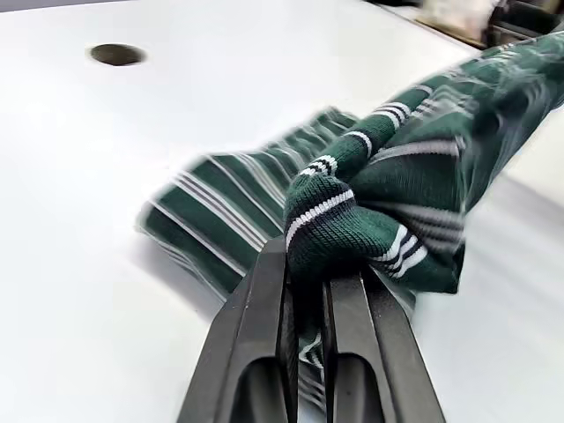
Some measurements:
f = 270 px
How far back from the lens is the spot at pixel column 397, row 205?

7.7 centimeters

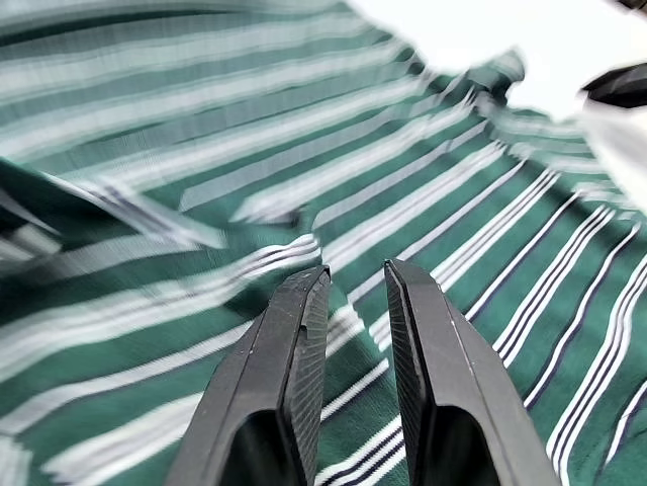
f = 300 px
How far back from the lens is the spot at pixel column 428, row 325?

6.4 centimeters

